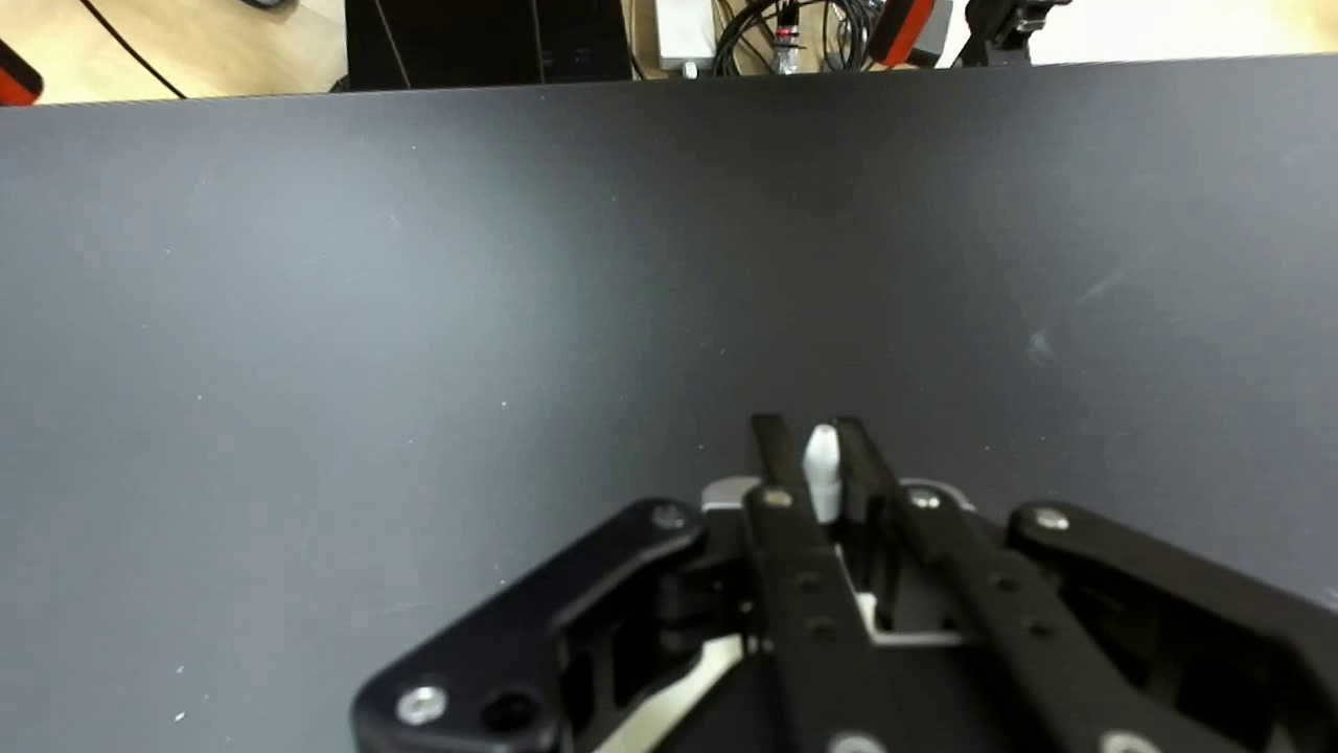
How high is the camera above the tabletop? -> 25.4 centimeters
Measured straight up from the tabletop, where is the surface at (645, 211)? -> 0.0 centimeters
